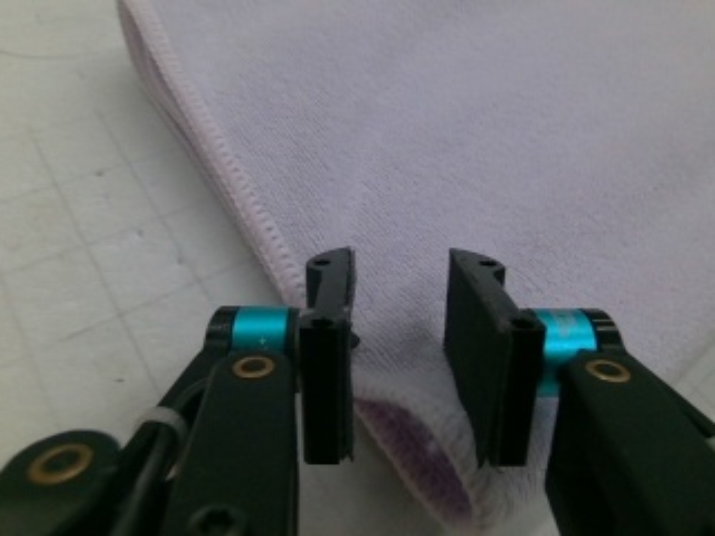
<question>Work out how far the lilac towel at x=550, y=144 is from pixel x=316, y=289.</question>
<answer>Estimated: 13.0 centimetres.</answer>
<question>Between pixel x=611, y=380 and pixel x=472, y=394, how far is it?</question>
<answer>Around 2.5 centimetres.</answer>
<question>Say the depth of the lilac towel at x=550, y=144.</question>
<answer>Maybe 18.0 centimetres.</answer>
<question>Pixel x=472, y=394 and pixel x=537, y=106: which is further from the camera?</question>
<answer>Pixel x=537, y=106 is further away.</answer>
<question>Tell me the distance from the viewpoint to pixel x=372, y=481.</question>
<answer>Pixel x=372, y=481 sits about 9.6 centimetres away.</answer>
